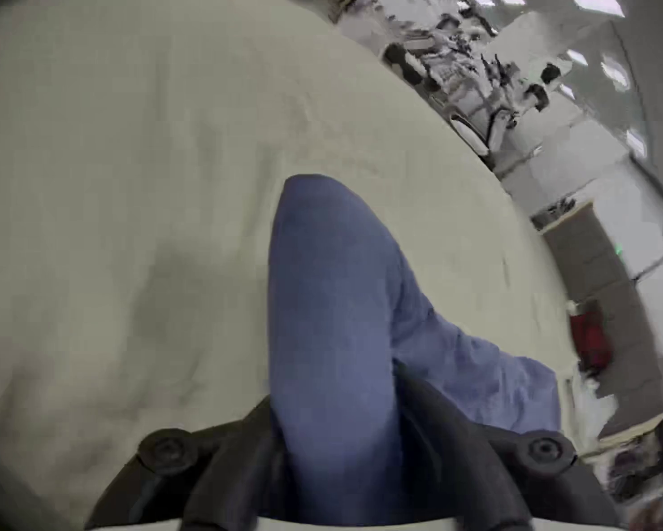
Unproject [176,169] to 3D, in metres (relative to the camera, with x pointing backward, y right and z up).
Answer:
(-0.166, -0.122, 0.070)

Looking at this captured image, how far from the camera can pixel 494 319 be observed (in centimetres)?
32.4

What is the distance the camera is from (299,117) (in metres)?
0.277

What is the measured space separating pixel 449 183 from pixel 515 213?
59.3cm

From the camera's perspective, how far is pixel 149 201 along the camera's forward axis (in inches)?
5.84

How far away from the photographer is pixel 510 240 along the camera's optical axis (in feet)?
1.865

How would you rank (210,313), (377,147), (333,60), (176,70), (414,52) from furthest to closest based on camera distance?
(414,52), (333,60), (377,147), (176,70), (210,313)

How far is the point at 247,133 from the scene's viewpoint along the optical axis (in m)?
0.220

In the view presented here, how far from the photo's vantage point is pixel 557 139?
6.824 feet

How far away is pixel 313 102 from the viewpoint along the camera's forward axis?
314 mm

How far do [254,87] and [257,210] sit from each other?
19.0cm

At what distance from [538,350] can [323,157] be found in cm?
52.2

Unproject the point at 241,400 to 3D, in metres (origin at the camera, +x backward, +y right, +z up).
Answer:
(-0.135, -0.055, -0.081)

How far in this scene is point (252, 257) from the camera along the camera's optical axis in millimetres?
176

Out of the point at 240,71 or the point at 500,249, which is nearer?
the point at 240,71

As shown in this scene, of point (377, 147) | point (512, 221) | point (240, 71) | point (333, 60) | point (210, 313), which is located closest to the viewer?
point (210, 313)

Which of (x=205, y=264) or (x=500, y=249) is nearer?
(x=205, y=264)

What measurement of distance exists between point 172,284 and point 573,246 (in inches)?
59.60

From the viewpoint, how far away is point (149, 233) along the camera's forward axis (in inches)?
5.61

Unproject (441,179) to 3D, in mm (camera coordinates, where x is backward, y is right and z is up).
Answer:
(-459, 221, 172)

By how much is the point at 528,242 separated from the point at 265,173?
0.909m

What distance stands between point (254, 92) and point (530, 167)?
11.703ft

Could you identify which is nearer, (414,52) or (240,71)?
(240,71)
